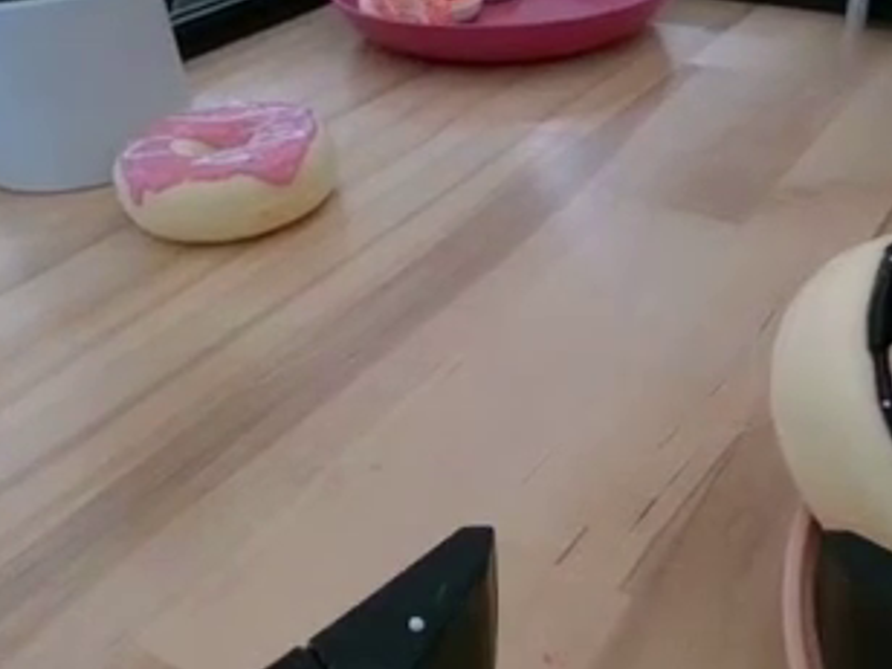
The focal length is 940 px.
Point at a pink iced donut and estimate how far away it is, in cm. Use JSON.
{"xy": [224, 175], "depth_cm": 33.5}
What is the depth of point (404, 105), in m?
0.457
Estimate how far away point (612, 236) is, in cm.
34.9
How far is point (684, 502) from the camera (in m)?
0.240
